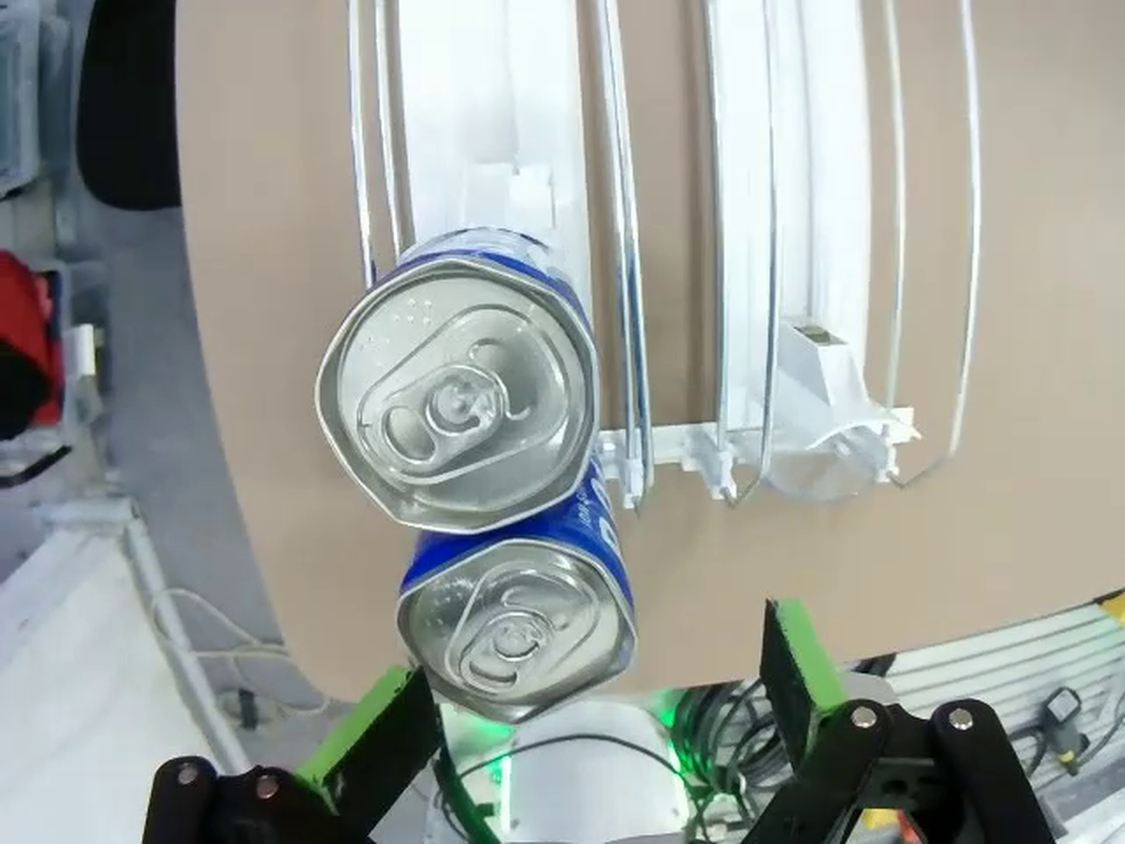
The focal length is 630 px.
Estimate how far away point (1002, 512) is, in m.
0.301
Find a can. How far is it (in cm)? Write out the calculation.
Position in the image: (459, 377)
Opposite edges: (335, 449), (588, 323)
Apparent size = √((588 - 335)² + (449 - 323)²) = 283 px
Actual size ≈ 5.1 cm
Depth = focal length × actual size / apparent size = 630 × 5.1 / 283 = 11.4 cm
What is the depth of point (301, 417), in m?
0.256
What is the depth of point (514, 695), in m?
0.140
